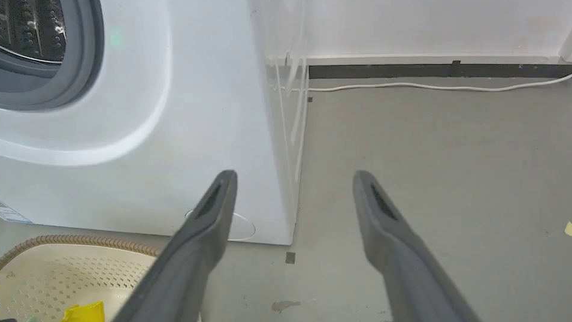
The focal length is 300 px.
Operator: i need the depth for point (556, 137)
Give it in centimeters.
Robot: 63.3
Operator: Let me know the depth of point (145, 87). Give it in centimeters.
Robot: 29.8
Operator: depth check: point (486, 240) beyond point (492, 319)?
Robot: yes
Operator: i need the depth for point (491, 269)
Give it in centimeters.
Robot: 47.9
